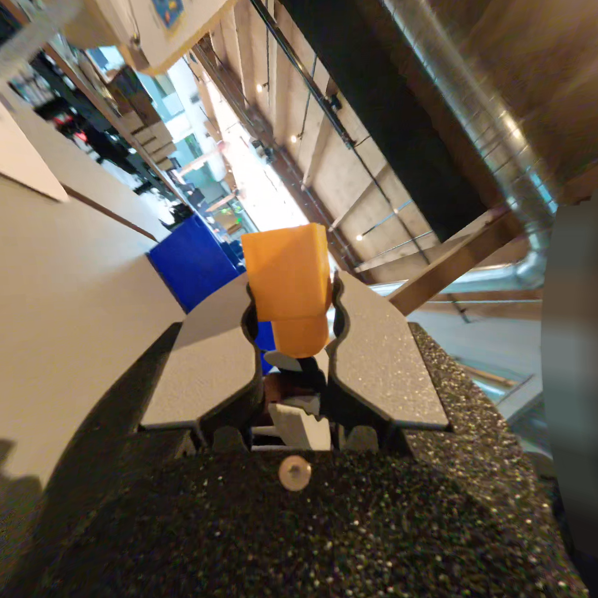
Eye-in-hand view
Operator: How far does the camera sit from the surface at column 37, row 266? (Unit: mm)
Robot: I'd estimate 181 mm.
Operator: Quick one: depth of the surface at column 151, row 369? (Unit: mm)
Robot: I'd say 75 mm.
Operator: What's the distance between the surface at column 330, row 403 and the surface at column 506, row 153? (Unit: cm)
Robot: I'd say 225.4 cm.
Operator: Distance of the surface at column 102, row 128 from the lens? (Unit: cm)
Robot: Close to 163.4 cm.
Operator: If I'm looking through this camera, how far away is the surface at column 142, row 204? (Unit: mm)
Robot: Looks like 623 mm.
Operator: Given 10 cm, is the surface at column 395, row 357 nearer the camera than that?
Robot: yes
